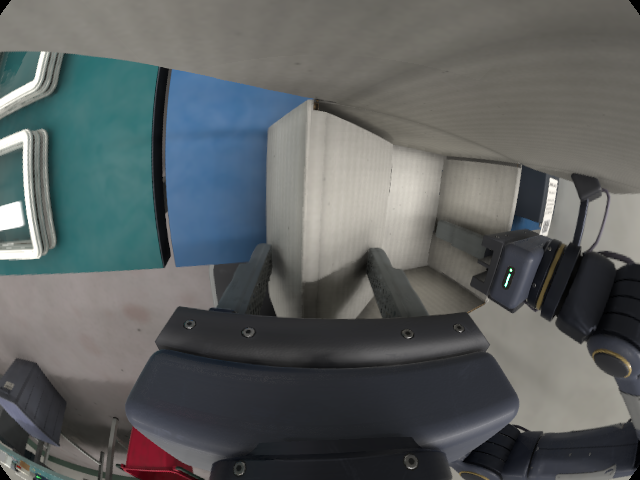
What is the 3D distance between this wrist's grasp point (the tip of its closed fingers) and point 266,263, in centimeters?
4.1

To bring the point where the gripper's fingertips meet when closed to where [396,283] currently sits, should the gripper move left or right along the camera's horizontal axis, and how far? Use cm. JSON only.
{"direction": "right", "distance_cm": 4.0}

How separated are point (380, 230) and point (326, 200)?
8.9 centimetres

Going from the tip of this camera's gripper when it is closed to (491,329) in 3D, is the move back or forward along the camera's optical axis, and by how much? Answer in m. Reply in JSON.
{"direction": "forward", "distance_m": 0.559}

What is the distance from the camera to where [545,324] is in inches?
19.77

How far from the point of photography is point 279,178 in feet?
0.436

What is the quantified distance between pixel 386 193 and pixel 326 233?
0.282 feet

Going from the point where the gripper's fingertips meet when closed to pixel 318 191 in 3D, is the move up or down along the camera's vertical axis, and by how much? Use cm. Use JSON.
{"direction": "up", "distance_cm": 3.3}

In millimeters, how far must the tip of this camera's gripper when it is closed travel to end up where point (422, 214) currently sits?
154

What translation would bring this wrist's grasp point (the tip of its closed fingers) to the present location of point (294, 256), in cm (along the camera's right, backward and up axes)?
(-1.2, 5.0, 0.5)

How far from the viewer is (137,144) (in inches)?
5.21

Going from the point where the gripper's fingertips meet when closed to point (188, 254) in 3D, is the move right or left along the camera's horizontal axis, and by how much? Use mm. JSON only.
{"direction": "left", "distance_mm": 110}

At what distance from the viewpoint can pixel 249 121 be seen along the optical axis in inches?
6.34

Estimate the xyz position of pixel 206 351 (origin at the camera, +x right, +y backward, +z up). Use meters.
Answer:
(-0.033, -0.057, -0.032)

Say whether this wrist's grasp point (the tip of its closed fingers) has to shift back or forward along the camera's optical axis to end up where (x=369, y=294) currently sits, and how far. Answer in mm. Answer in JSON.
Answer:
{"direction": "forward", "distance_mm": 30}

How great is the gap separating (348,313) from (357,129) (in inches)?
4.67

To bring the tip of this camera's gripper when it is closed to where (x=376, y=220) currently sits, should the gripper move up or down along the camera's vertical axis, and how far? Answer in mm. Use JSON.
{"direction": "up", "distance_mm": 27}

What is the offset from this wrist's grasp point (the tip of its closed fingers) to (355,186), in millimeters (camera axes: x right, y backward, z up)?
(19, 41, 41)

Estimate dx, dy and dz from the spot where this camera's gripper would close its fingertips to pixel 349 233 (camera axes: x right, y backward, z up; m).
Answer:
(0.016, 0.034, 0.016)

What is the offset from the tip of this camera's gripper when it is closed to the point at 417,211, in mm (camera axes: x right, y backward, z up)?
(109, -85, 45)
